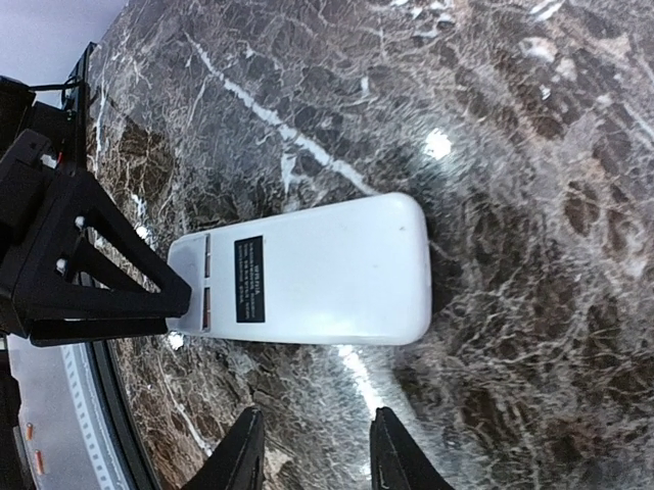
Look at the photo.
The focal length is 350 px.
How long is the black printed label please?
1.4 inches

Depth reading at the black printed label?
5.9 inches

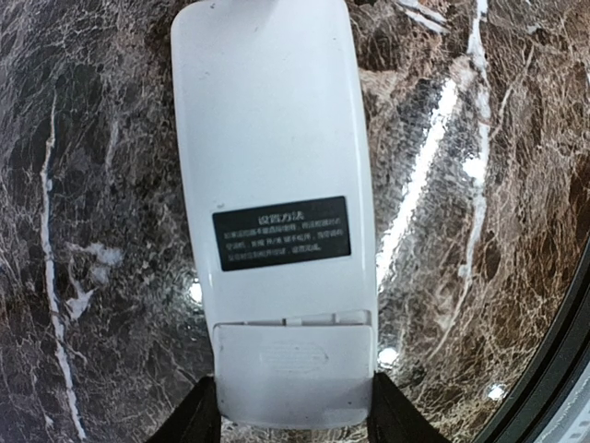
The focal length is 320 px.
Depth reading at the black printed label?
3.4 inches

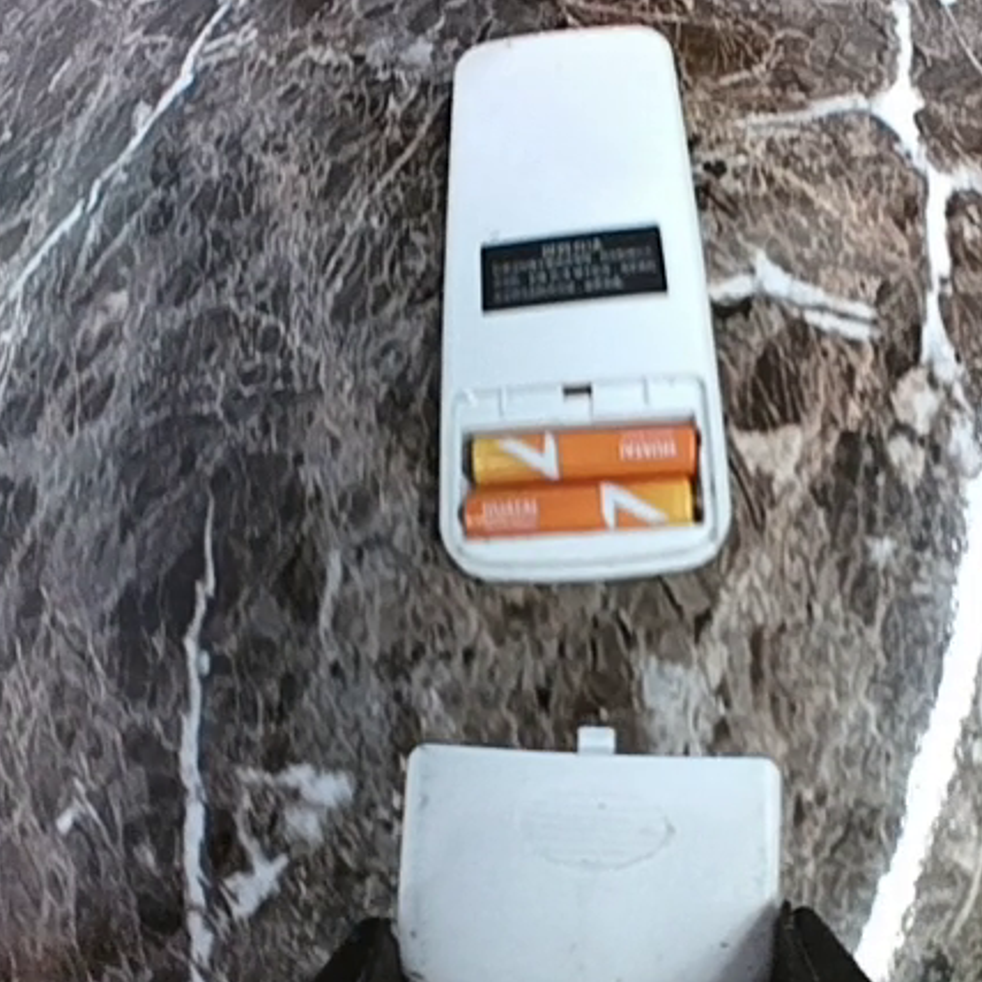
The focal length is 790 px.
Depth reading at the black printed label?
5.9 inches

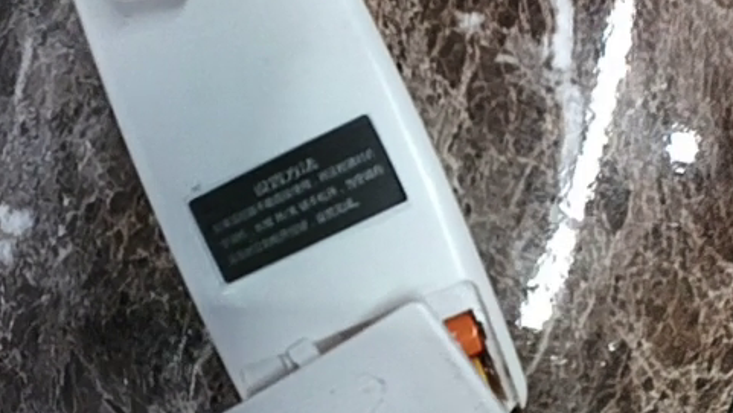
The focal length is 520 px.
Depth reading at the black printed label?
3.6 inches

